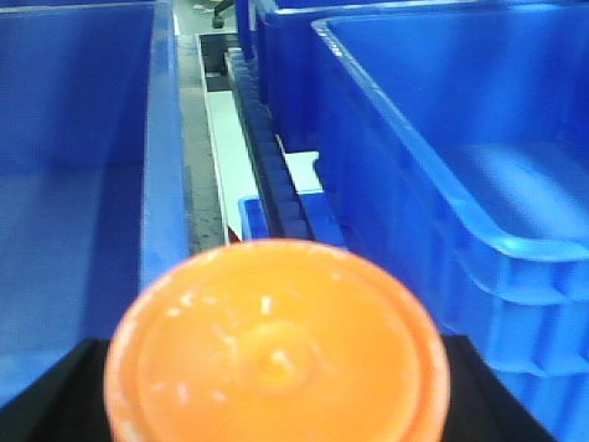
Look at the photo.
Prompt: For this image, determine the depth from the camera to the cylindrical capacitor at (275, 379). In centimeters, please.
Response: Roughly 9 cm.

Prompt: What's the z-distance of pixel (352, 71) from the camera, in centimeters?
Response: It's roughly 48 cm from the lens.

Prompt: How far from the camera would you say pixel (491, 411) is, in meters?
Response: 0.09 m, roughly.

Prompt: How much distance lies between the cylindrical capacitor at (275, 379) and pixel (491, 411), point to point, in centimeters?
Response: 3 cm or so.

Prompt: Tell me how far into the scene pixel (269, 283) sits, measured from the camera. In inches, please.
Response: 4 in, roughly.

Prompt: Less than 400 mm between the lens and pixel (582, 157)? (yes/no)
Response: No.

